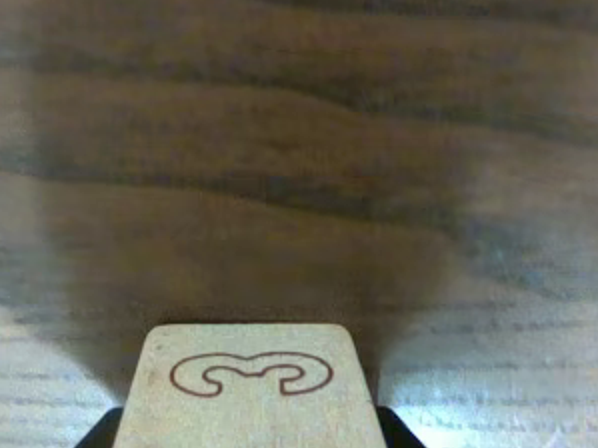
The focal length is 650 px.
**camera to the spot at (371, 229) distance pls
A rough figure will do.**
Roughly 9 centimetres.

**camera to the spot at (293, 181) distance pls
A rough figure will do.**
Roughly 9 centimetres.

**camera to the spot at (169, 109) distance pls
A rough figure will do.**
Roughly 8 centimetres.

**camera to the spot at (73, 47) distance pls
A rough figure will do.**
Roughly 8 centimetres.

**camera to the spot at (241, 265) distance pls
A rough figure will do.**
Roughly 9 centimetres.

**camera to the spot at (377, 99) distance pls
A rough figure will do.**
Roughly 8 centimetres.

